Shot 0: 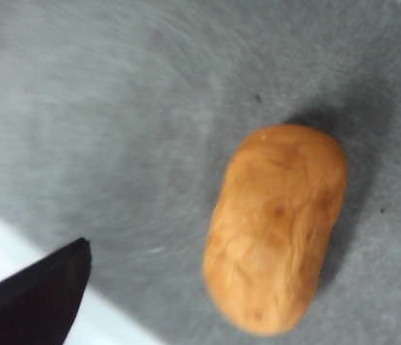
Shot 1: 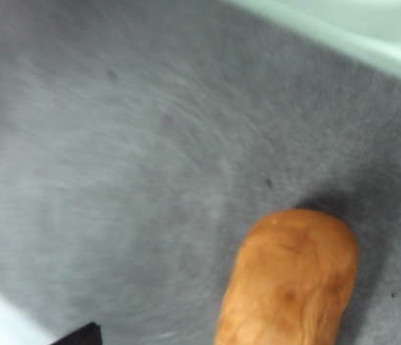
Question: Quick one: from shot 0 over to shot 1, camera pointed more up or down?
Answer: up

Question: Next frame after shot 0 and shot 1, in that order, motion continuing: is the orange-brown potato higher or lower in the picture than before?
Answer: lower

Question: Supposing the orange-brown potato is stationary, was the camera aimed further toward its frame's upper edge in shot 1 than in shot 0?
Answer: yes

